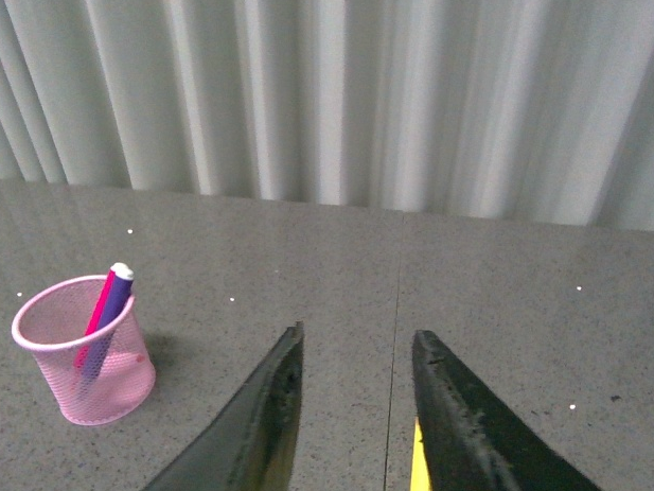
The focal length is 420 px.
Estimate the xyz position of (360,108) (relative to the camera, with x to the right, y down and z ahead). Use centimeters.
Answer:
(5.1, -20.8, 64.1)

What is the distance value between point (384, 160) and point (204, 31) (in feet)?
1.108

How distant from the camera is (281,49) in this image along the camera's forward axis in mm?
623

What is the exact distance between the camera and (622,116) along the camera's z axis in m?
0.564

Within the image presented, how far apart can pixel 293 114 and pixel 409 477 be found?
0.545 m

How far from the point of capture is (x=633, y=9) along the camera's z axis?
0.513 meters

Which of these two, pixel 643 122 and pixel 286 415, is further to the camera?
pixel 643 122

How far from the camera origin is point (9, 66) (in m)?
0.685

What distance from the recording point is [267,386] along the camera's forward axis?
7.5cm

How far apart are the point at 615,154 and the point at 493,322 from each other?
0.337m

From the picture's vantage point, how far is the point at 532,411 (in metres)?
0.357

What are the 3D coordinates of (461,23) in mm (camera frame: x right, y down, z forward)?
(182, -300, 569)

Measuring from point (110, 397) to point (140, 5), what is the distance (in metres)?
0.572

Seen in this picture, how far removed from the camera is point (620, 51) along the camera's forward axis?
21.18 inches

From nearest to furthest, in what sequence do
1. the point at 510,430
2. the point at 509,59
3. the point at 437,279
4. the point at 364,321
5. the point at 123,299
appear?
the point at 510,430 → the point at 123,299 → the point at 364,321 → the point at 437,279 → the point at 509,59

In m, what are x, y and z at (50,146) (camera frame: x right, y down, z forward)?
(-0.507, -0.181, 0.766)

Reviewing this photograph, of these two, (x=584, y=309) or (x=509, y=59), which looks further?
(x=509, y=59)

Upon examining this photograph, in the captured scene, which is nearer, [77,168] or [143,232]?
[143,232]

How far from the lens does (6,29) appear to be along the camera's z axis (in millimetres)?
657

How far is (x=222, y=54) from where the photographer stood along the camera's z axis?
2.155ft

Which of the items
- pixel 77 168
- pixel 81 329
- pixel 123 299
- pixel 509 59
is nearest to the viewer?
pixel 123 299

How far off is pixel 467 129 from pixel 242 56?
367 mm

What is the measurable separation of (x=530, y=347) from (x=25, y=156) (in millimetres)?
894
